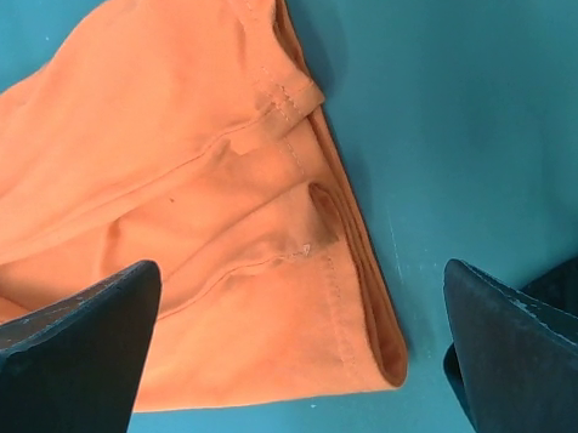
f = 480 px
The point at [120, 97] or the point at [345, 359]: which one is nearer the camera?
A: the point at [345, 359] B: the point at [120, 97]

A

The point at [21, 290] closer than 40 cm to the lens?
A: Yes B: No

A

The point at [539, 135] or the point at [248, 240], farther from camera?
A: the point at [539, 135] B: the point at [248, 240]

B

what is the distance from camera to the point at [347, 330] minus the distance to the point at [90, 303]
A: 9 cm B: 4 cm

A

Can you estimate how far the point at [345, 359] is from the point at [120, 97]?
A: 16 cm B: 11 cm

A

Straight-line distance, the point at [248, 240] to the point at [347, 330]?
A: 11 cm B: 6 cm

B

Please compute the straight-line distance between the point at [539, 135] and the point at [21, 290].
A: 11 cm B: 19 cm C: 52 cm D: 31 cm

D

